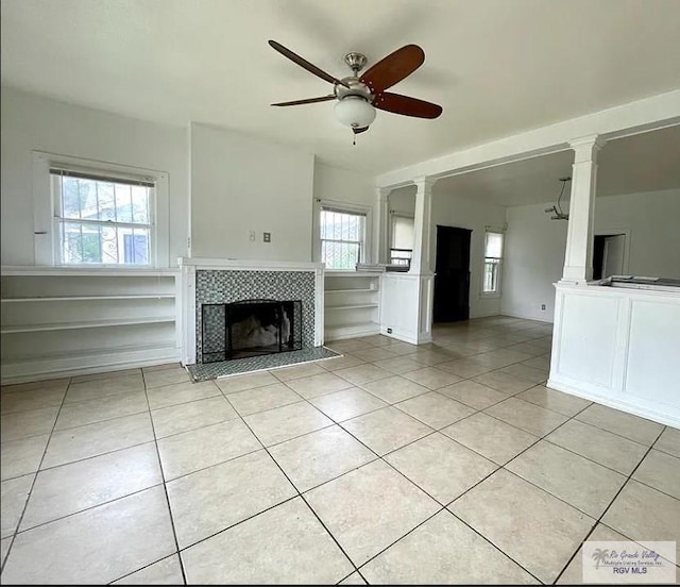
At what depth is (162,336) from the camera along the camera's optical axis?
3908 millimetres

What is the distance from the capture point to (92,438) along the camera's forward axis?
223 cm

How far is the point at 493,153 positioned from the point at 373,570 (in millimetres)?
4097

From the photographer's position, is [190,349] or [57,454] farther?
[190,349]

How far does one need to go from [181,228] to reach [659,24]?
428cm

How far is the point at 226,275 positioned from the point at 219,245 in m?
0.42

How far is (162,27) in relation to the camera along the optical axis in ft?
7.19

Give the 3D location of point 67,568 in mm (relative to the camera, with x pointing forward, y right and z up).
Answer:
(1280, -1017, -1025)

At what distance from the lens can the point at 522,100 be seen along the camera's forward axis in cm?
295

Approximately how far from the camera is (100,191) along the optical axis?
3602mm

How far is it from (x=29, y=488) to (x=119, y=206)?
2.88 meters

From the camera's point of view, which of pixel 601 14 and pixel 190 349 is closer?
pixel 601 14

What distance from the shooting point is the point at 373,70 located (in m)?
2.12

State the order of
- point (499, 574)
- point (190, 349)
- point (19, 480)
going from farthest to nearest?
point (190, 349) > point (499, 574) > point (19, 480)

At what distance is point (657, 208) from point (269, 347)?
685cm

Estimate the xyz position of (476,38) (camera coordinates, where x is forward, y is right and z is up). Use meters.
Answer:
(2.20, 0.87, 1.63)

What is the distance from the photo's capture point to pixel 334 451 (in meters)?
2.17

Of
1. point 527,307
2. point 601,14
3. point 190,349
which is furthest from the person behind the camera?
point 527,307

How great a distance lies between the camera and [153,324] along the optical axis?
3.83m

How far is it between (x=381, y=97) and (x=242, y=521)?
105 inches

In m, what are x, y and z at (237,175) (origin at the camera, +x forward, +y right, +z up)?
(4.07, -1.22, 1.39)

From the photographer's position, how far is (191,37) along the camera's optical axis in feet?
7.50

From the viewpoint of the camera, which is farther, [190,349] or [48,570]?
[190,349]
